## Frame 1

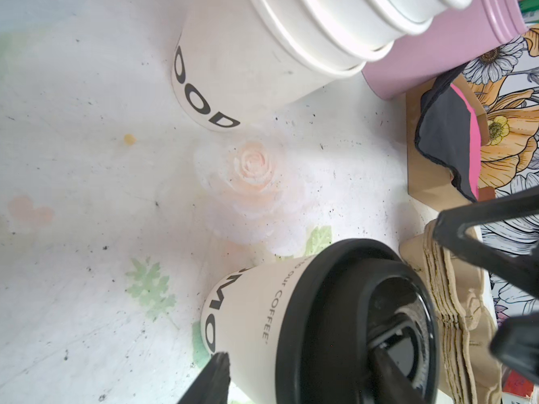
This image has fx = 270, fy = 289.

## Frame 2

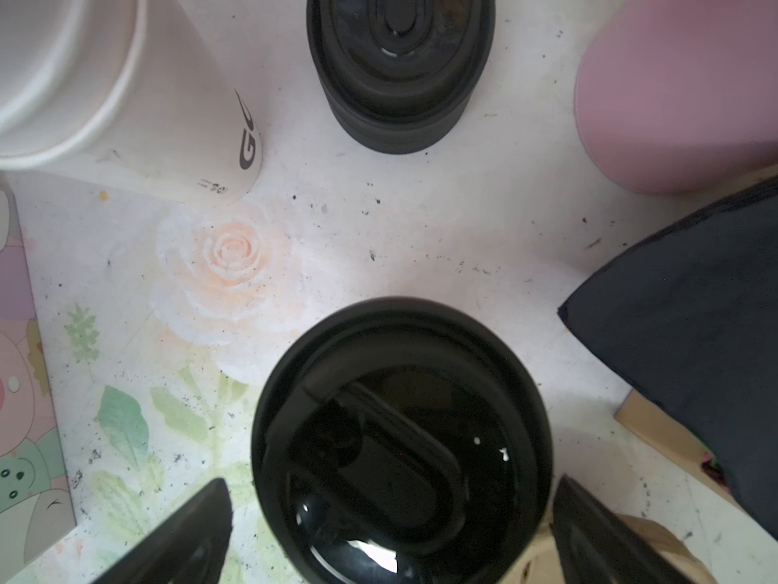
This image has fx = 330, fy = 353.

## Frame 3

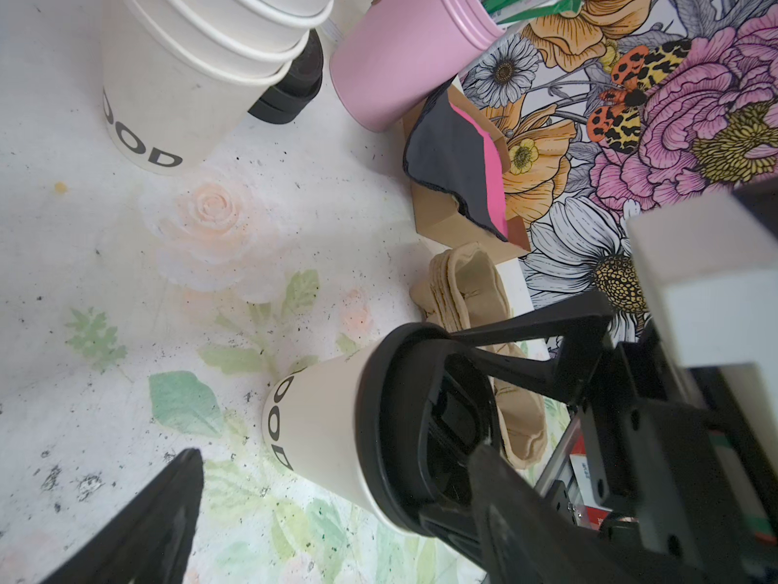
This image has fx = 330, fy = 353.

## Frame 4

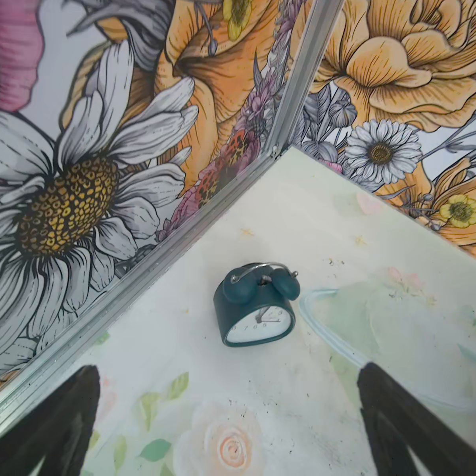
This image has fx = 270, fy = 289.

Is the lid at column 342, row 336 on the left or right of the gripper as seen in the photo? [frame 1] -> right
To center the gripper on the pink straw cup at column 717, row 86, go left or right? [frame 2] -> right
